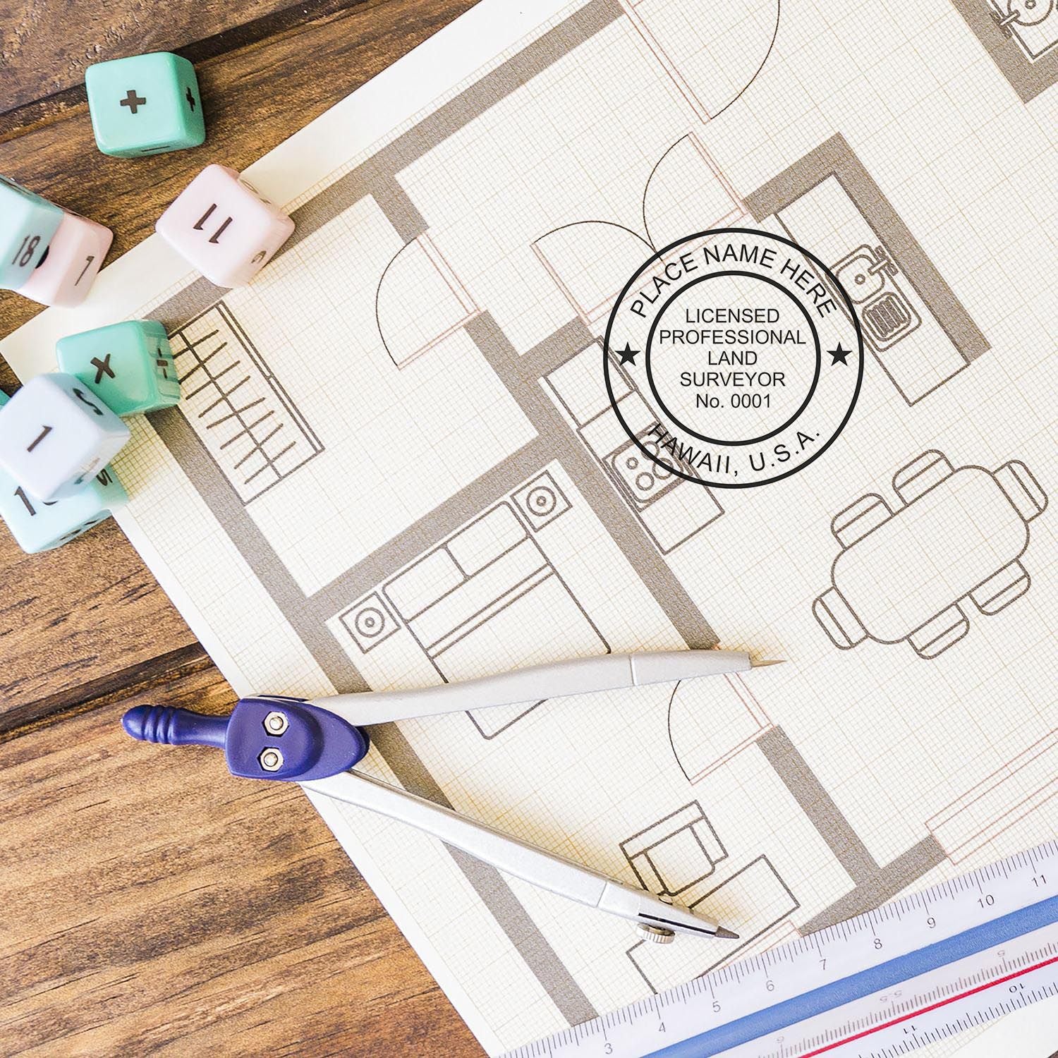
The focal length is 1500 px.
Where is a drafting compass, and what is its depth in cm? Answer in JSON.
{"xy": [344, 740], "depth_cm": 25.5}
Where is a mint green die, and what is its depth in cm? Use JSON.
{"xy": [124, 365], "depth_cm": 25.3}
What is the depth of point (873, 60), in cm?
25.6
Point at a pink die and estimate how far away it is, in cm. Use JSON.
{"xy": [224, 226], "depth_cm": 25.0}
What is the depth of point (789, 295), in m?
0.258
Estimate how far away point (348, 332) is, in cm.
26.0
